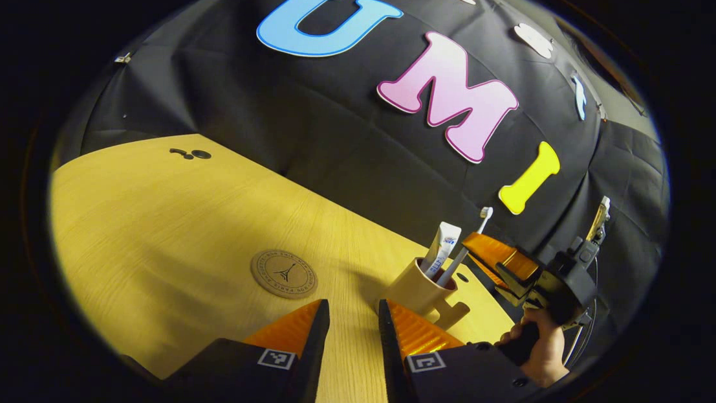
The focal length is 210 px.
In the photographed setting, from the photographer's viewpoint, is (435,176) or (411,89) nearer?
(411,89)

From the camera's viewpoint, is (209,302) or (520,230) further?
(520,230)

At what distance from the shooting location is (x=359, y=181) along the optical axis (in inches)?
21.90

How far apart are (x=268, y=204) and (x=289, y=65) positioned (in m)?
0.376

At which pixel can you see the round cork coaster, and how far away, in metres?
(284, 273), 0.236 metres

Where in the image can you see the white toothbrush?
[485, 214]

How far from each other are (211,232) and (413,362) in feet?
0.896

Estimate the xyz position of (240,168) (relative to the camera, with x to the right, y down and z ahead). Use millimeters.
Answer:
(-290, -94, 448)

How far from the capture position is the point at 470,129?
0.476 metres

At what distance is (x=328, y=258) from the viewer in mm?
323

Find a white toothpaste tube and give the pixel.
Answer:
(444, 244)

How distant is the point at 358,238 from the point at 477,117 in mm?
483

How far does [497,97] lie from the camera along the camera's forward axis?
42.6cm

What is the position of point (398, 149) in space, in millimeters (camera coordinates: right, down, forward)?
(102, -151, 507)

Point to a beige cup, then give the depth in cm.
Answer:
(416, 291), 24.2 cm

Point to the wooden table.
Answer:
[159, 231]

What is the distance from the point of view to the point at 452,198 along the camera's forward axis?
581 millimetres

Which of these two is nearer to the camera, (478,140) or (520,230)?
(478,140)

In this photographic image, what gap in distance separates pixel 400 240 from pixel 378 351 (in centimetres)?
43.6

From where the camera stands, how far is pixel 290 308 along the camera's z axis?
7.56 inches

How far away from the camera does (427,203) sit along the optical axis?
1.942ft

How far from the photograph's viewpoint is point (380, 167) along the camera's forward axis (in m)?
0.534
